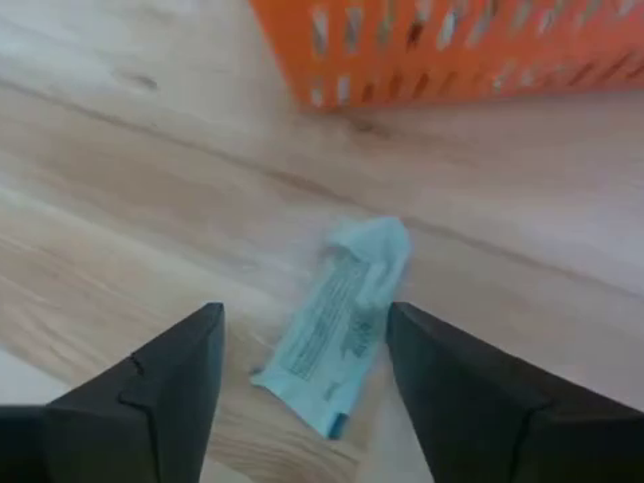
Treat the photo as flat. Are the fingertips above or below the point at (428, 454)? above
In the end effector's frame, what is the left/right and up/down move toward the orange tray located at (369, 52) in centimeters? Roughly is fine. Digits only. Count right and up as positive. [+1, +6]
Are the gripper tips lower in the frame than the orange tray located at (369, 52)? yes
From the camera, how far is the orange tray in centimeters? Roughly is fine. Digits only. 10
